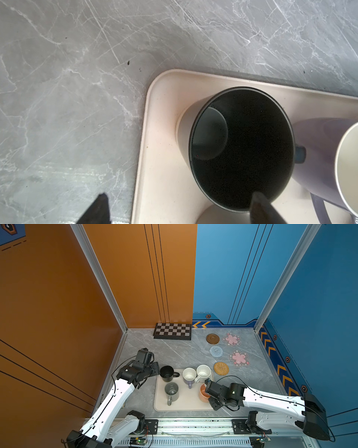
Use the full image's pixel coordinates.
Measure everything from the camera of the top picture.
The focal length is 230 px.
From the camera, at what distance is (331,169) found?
222 mm

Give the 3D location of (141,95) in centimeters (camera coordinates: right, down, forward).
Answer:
(-4.4, -1.9, 26.9)

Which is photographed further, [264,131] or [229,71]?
[229,71]

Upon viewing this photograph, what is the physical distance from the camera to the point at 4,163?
0.799 feet

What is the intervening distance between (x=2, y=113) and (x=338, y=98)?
0.410 meters

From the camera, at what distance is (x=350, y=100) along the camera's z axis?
0.321 meters

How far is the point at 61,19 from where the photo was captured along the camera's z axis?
24.8cm

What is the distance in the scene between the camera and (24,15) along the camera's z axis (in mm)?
241

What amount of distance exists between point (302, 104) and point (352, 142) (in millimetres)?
67

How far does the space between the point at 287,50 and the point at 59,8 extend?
29.2 cm

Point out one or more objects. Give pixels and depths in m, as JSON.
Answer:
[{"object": "black cup", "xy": [241, 148], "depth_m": 0.254}]

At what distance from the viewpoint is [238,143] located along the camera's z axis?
26.0cm

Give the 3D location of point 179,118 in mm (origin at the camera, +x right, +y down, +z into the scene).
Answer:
(1, 5, 272)

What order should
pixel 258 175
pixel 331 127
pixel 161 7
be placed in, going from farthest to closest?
pixel 161 7
pixel 331 127
pixel 258 175

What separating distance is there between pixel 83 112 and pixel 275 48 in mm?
254

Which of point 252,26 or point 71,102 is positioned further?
point 252,26

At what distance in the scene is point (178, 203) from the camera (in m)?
0.278

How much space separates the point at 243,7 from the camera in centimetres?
29.3
